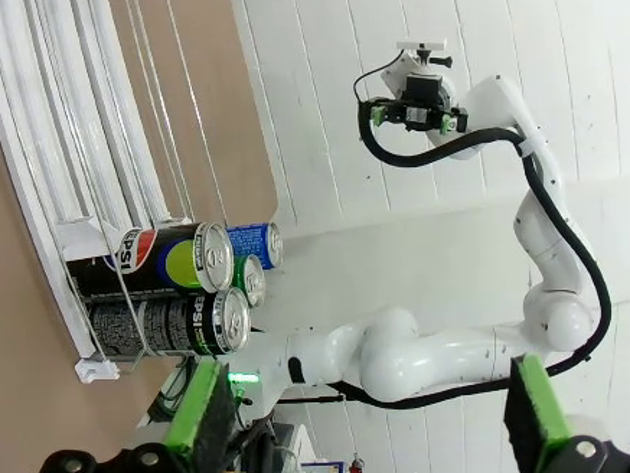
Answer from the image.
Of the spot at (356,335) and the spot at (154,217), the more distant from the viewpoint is the spot at (356,335).
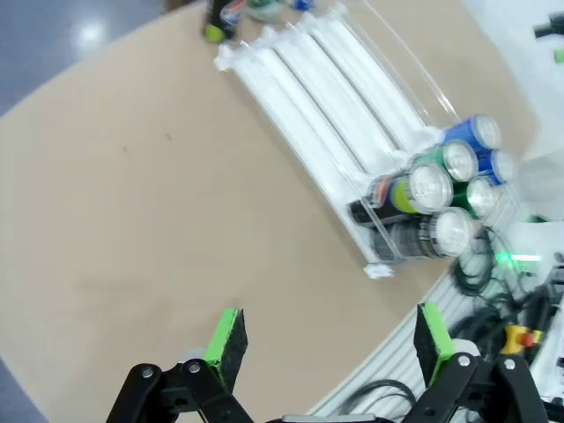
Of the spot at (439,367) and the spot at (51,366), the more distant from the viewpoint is the spot at (51,366).
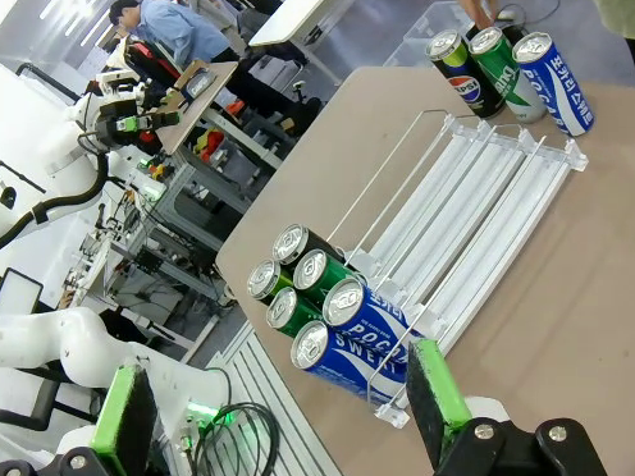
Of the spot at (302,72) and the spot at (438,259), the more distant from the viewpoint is the spot at (302,72).
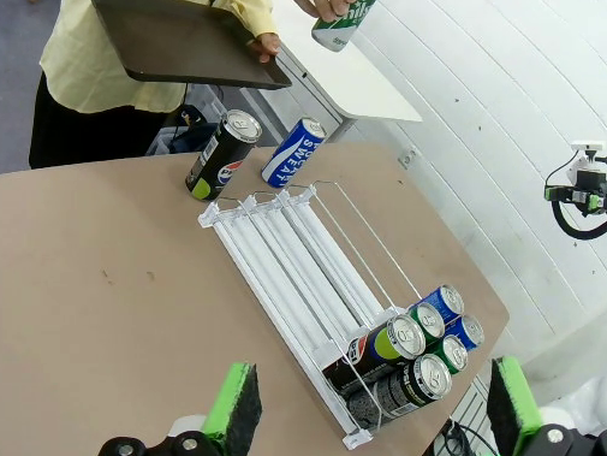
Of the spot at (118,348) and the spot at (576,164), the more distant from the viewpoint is the spot at (576,164).
